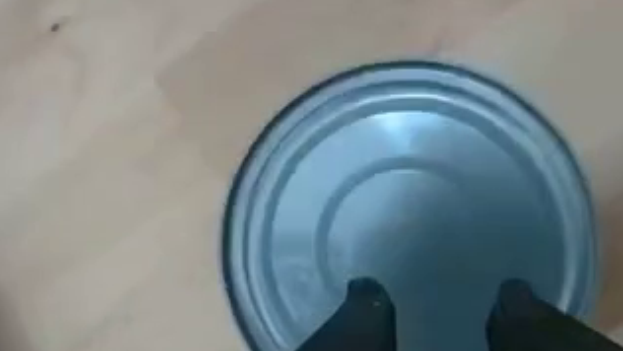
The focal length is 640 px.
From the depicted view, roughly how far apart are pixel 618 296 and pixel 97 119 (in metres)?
0.158

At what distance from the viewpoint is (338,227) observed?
0.152 metres

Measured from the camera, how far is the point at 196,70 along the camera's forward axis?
0.192 metres

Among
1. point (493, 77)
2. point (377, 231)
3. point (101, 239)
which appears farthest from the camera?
point (101, 239)

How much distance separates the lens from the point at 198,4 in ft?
0.632

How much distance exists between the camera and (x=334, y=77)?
0.181 meters

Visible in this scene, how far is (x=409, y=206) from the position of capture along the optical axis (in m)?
0.147

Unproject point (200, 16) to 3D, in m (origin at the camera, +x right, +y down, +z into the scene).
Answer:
(-0.032, -0.046, 0.193)

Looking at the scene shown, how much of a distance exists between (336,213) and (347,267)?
1.3cm

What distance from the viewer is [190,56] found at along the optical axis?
0.633ft

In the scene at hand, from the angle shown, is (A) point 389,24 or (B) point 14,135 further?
(B) point 14,135

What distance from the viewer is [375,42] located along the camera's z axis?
7.13 inches

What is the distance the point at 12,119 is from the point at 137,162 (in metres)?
0.041

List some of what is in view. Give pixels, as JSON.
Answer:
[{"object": "silver-topped tin", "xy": [411, 245]}]

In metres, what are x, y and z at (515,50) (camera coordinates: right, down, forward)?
(0.056, -0.034, 0.171)

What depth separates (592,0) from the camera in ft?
0.551

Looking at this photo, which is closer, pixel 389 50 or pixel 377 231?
pixel 377 231

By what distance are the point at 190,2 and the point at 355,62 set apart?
0.172 feet
